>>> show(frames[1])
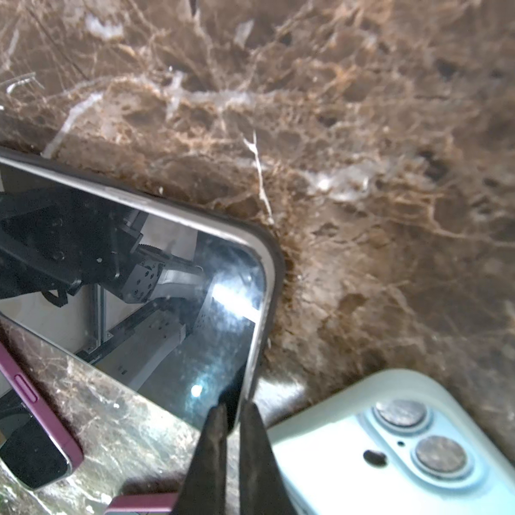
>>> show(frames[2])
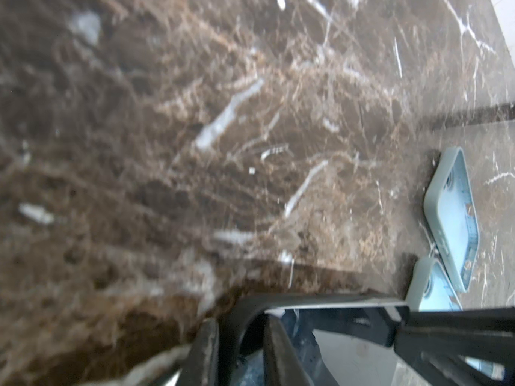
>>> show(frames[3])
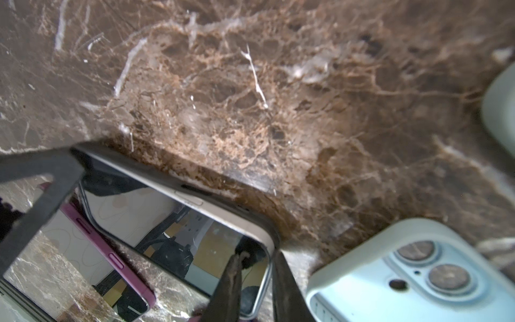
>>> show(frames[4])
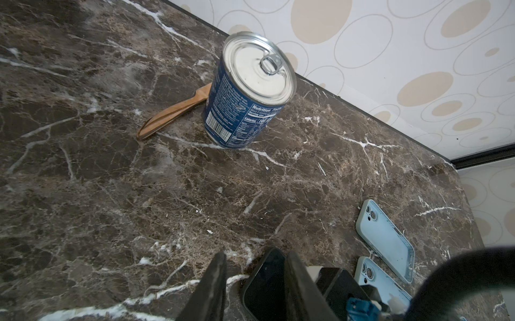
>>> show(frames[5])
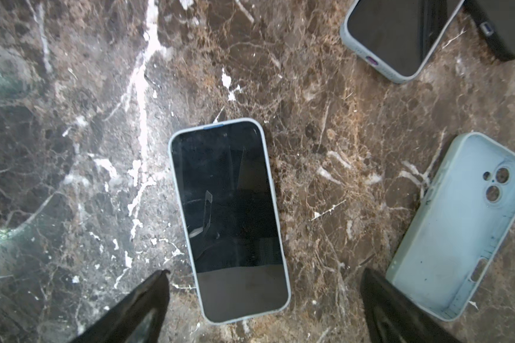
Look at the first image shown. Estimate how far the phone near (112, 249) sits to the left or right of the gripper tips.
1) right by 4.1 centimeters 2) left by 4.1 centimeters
2) left by 4.1 centimeters
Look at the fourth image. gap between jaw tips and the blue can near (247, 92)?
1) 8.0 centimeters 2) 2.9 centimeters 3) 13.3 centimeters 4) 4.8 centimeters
3) 13.3 centimeters
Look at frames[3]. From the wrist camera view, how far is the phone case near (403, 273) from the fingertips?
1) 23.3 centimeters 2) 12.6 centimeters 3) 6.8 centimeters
3) 6.8 centimeters
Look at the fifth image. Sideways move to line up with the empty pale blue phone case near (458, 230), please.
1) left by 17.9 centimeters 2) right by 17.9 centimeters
2) right by 17.9 centimeters
